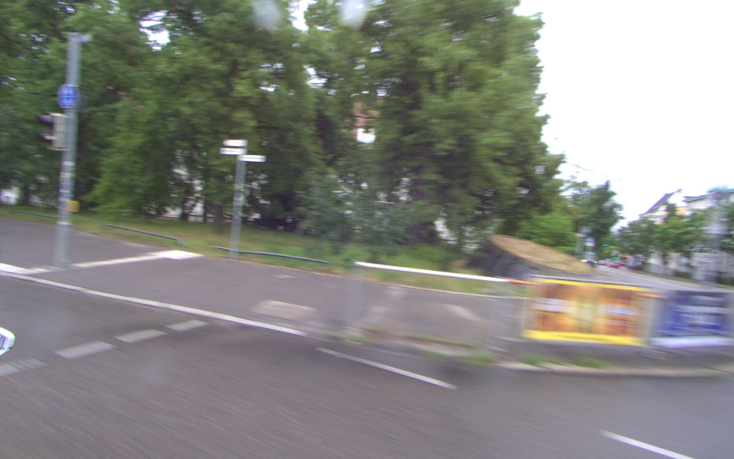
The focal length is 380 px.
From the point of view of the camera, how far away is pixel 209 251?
1031 cm

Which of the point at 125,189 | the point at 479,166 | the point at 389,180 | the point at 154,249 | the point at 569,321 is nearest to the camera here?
the point at 569,321

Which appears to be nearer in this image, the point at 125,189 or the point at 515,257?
the point at 515,257

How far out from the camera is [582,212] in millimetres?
39455

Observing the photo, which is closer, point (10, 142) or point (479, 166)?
point (479, 166)

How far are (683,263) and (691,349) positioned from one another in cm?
7921

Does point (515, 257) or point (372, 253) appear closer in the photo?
point (372, 253)

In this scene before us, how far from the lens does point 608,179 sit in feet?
108

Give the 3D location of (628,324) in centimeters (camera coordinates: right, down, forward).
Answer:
(385, 122, 560)

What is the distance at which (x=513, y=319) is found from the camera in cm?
710

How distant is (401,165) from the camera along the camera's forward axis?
14.9 m

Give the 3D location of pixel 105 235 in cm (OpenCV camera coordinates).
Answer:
(-806, -12, 1155)

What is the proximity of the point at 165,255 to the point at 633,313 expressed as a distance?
9.81 m

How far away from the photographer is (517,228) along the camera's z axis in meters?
19.7

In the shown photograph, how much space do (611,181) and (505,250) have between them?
27408mm

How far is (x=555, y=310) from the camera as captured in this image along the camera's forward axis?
17.6 ft

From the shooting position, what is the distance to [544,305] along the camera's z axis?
17.4 feet

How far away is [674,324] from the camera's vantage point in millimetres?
5865

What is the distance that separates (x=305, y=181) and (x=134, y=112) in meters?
6.07

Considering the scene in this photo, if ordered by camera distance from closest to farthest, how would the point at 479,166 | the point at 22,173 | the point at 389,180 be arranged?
1. the point at 479,166
2. the point at 389,180
3. the point at 22,173

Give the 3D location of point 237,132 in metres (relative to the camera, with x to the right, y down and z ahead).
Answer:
(-4.21, -3.31, 12.14)

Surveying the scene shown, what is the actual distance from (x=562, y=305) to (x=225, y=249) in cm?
928

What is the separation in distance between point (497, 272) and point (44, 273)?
35.7 ft
